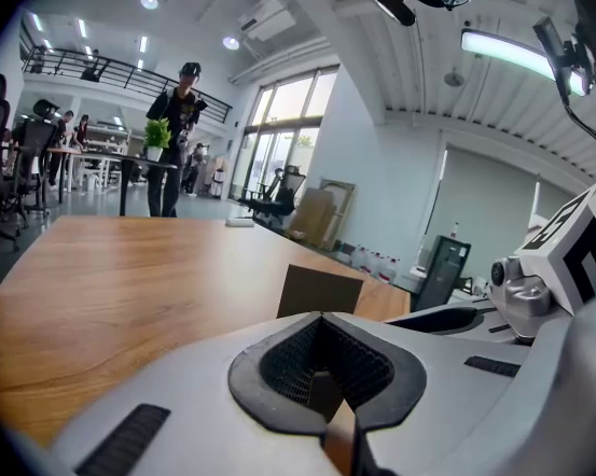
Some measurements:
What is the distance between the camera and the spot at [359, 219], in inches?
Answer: Roughly 96.2 inches.
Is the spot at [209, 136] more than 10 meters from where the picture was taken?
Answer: Nope.
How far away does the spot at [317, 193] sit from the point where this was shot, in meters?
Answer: Roughly 2.756 meters.
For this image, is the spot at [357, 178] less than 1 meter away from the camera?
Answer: Nope.
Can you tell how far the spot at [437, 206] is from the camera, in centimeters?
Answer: Roughly 186.6 centimeters.
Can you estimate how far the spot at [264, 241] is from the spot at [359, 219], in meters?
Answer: Roughly 2.057 meters.
